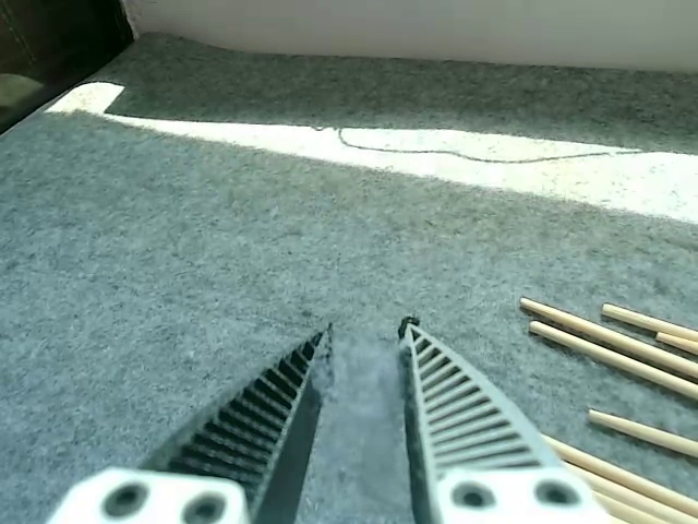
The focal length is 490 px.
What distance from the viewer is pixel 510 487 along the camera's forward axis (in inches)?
2.98

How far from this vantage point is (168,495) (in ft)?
0.243

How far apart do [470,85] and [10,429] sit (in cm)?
38.2

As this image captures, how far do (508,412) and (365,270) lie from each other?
18.1cm

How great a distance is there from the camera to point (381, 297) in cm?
26.1

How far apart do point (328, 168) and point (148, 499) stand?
0.293m

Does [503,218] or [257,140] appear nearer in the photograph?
[503,218]

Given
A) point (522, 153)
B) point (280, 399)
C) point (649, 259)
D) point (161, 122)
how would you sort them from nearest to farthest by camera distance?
point (280, 399)
point (649, 259)
point (522, 153)
point (161, 122)

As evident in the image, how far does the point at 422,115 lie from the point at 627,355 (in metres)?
0.233

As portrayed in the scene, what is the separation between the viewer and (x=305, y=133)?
384 mm

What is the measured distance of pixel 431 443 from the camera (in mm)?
95

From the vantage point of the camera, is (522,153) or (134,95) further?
(134,95)

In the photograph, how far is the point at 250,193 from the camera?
34.0 centimetres

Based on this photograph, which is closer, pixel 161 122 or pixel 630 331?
pixel 630 331

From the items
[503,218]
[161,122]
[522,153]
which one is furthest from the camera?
[161,122]

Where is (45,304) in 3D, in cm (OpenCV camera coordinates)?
(-17.7, 2.5, 28.9)

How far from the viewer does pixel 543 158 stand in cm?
32.6

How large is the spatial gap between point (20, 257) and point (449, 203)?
0.918 ft

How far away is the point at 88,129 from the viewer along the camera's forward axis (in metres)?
0.430

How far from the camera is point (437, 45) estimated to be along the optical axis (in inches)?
17.15

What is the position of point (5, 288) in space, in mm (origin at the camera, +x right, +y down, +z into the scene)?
(-210, 17, 303)

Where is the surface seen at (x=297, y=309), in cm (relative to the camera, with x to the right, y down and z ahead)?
(-2.8, 2.6, 26.3)

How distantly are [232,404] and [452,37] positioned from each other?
0.409m
